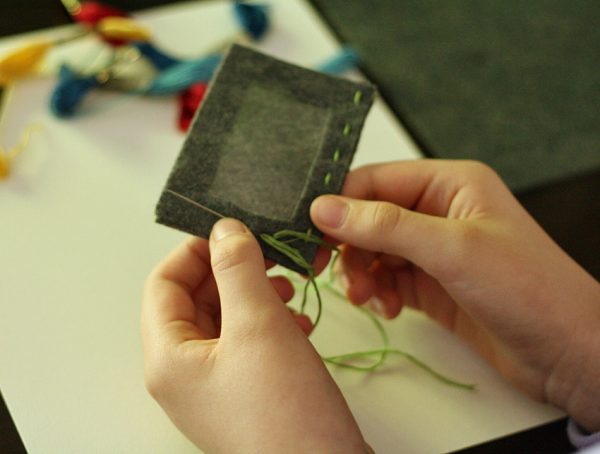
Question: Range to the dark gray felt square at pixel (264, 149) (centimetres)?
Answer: 43.9 cm.

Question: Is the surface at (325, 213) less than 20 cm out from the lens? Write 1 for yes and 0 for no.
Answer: 0

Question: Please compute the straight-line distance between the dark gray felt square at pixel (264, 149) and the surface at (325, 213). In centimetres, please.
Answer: 3.6 cm.

